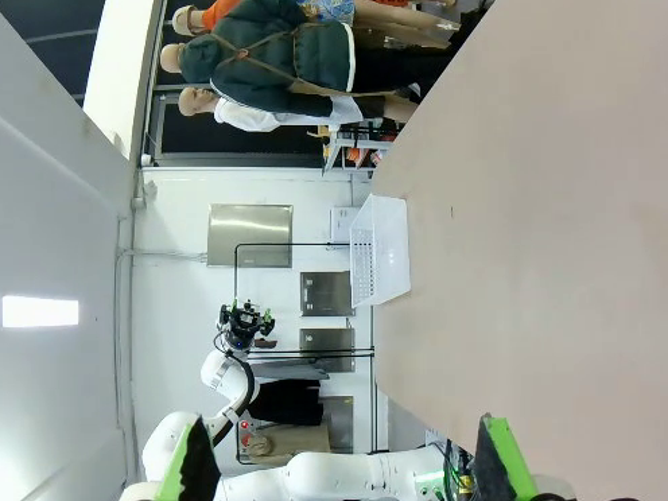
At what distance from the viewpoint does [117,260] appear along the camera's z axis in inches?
144.90

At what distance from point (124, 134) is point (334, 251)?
6.680ft

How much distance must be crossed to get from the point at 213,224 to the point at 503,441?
420.9cm

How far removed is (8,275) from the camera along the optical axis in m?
2.10

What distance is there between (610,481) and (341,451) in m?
4.10

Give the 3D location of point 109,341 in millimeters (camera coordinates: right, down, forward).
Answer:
(-1771, 695, 3530)

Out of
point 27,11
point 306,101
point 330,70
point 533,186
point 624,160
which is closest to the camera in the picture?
point 624,160

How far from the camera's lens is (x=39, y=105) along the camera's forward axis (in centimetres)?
221.7

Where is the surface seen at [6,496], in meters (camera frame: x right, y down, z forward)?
(-1.683, 1.215, 1.857)

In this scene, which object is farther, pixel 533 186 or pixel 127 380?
pixel 127 380

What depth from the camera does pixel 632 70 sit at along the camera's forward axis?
32.0 centimetres

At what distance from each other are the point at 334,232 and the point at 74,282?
2.24 meters

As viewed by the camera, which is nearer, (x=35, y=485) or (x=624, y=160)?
(x=624, y=160)

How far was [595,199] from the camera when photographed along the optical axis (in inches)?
14.98

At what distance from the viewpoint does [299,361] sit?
4.05 metres

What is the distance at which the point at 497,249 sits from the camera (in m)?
0.57

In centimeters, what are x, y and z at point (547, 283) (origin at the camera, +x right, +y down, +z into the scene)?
(21.5, 3.1, 46.1)

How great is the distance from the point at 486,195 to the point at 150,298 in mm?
3873

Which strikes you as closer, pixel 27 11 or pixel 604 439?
pixel 604 439

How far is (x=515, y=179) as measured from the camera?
0.53 metres

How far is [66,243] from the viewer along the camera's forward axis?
2773mm

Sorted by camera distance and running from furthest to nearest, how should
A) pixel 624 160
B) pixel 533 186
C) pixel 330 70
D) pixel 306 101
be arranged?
pixel 306 101 > pixel 330 70 > pixel 533 186 > pixel 624 160

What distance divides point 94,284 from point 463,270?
322.5 centimetres
